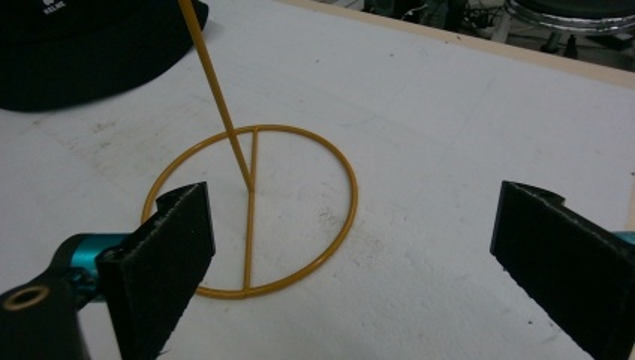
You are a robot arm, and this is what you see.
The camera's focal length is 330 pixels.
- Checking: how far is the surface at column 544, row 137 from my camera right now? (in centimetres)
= 27.1
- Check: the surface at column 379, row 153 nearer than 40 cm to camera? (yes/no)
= yes
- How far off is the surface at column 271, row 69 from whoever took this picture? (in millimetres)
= 369
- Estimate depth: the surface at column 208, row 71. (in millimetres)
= 171
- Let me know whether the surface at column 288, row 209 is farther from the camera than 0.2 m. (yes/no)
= yes
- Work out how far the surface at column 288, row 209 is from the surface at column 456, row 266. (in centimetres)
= 11.8
